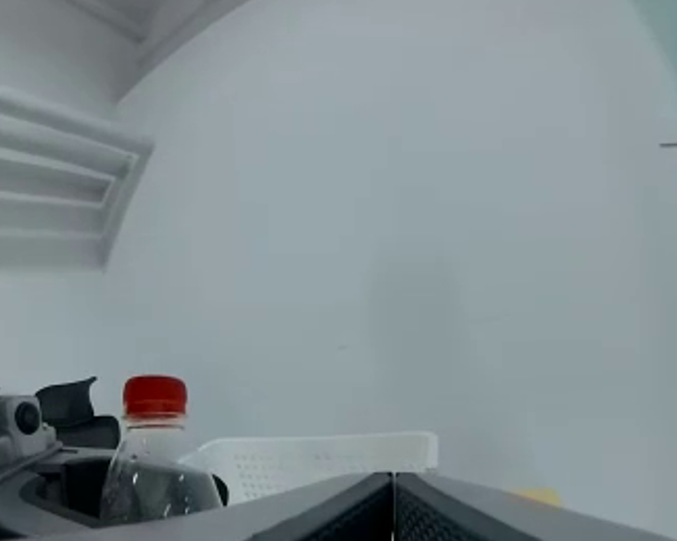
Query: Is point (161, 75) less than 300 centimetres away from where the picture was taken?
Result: Yes.
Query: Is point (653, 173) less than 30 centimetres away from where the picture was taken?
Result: No.
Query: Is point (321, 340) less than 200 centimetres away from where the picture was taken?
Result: Yes.
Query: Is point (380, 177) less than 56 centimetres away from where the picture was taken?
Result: No.
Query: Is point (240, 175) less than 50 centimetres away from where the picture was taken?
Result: No.
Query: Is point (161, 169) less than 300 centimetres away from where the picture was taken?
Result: Yes.
